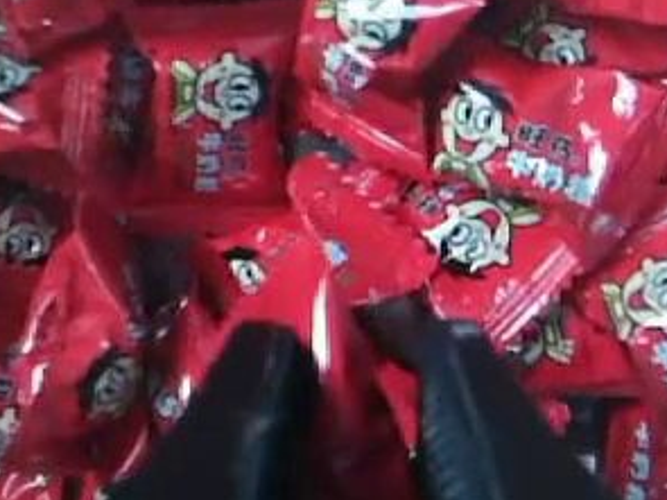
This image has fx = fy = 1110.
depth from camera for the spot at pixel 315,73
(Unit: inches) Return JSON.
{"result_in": 6.7}
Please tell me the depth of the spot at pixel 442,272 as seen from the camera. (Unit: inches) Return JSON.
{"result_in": 7.0}
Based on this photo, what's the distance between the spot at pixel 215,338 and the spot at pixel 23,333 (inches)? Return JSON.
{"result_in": 1.2}
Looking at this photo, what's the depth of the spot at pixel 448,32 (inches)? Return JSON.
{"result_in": 6.2}
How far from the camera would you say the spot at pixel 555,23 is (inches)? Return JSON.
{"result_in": 6.8}
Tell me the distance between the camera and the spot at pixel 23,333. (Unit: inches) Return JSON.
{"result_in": 7.2}
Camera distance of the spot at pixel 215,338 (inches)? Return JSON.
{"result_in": 7.4}
